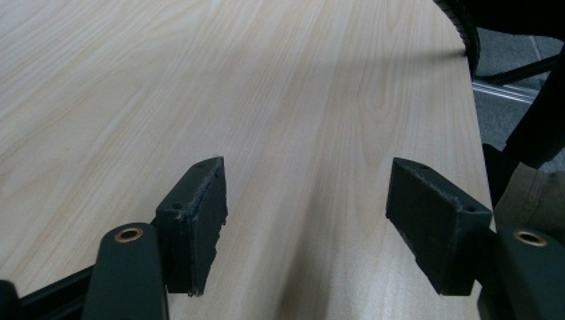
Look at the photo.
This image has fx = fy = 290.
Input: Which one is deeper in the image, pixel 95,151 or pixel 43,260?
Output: Pixel 95,151.
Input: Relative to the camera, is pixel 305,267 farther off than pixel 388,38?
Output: No.
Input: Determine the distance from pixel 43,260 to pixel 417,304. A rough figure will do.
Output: 172 mm.
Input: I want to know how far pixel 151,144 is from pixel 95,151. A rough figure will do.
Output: 31 mm.
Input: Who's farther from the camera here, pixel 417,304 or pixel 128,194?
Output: Pixel 128,194.
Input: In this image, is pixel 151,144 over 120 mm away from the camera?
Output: Yes.
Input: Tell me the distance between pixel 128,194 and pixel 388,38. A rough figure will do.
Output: 237 mm.
